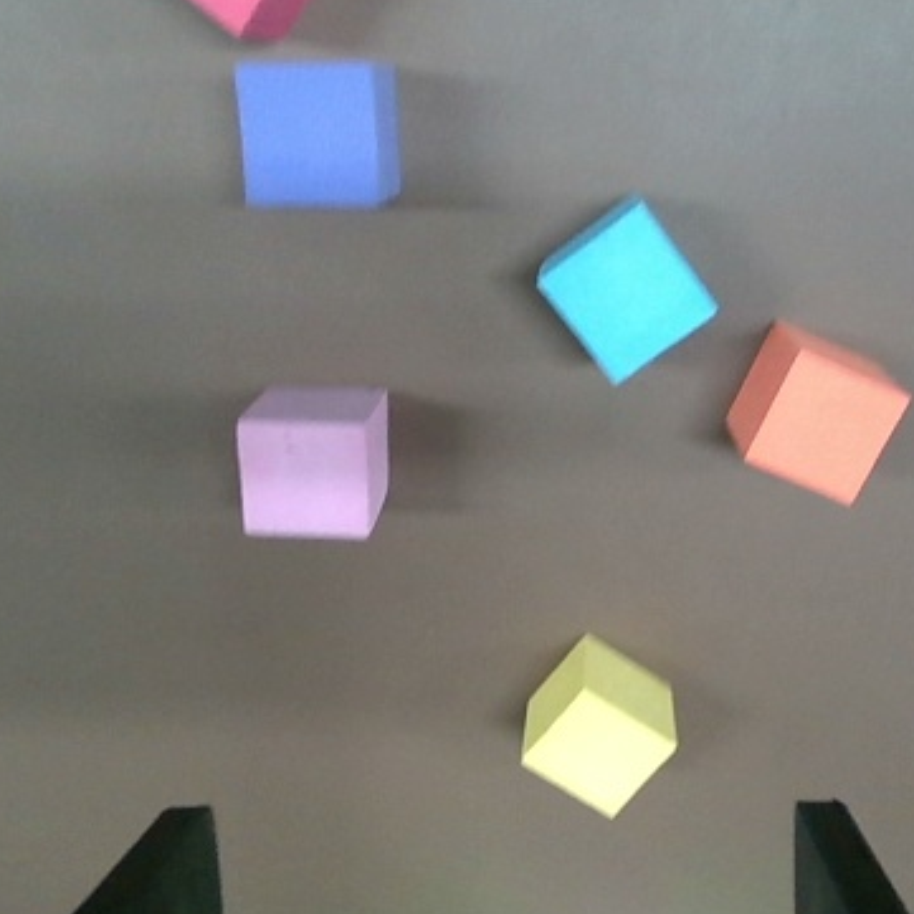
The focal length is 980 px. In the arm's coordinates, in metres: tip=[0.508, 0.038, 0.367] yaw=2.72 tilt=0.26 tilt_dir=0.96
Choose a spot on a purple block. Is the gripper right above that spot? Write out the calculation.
Purple block: at (310, 444)
Spot straight below the gripper: (578, 320)
Error right in the picture ≈ -0.127 m
Error up in the picture ≈ -0.046 m
Picture right, in the arm's axes = (cos(yaw), sin(yaw)) = (cos(2.72), sin(2.72)) = (-0.912, 0.409)
Picture up, in the arm's axes = (-sin(yaw), cos(yaw)) = (-0.409, -0.912)
Move = error right × picture right + error up × picture up = -0.127 × (-0.912, 0.409) + (-0.046) × (-0.409, -0.912) = (0.135, -0.010) m
New position = tip + move = (0.508, 0.038) + (0.135, -0.010) = (0.643, 0.028) m
Distance to move = √(0.135² + (-0.010)²) = 0.135 m
Lined up (within 0.02 m)? 0.135 ≥ 0.02, so no
